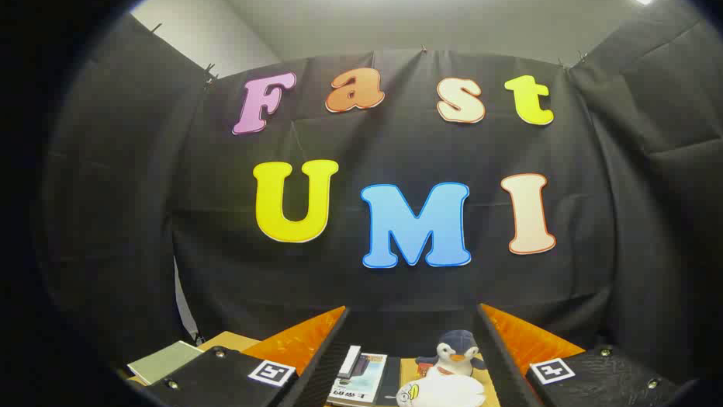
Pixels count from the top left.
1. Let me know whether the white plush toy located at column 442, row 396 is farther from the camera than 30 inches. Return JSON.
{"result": false}
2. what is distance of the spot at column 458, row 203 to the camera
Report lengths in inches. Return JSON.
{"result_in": 30.1}
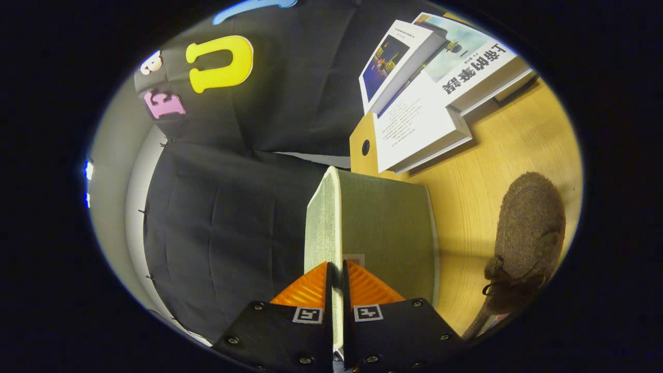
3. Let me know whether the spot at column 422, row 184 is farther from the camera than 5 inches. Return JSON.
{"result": true}
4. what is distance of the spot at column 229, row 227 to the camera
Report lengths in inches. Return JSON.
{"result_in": 30.0}
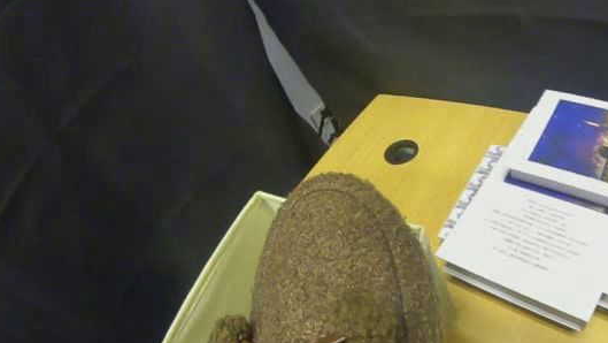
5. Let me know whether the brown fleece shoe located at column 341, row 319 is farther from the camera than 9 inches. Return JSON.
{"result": false}
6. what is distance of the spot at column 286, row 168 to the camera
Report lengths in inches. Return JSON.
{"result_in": 39.4}
